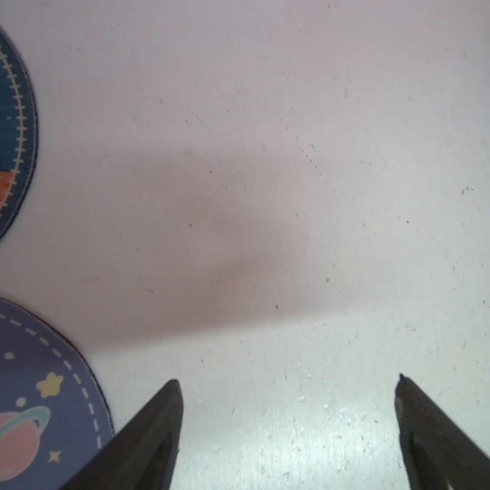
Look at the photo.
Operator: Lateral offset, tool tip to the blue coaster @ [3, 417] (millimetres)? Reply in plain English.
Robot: I need to move sideways to line up with the blue coaster @ [3, 417], and the move is 136 millimeters left.
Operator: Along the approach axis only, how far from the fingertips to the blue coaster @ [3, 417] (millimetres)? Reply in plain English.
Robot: The axial distance from the jaws to the blue coaster @ [3, 417] is 20 millimeters.
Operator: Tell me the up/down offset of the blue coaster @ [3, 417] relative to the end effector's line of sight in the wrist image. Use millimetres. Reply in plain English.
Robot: The gripper's vertical error to the blue coaster @ [3, 417], expressed in its own frame, is 43 millimeters down.
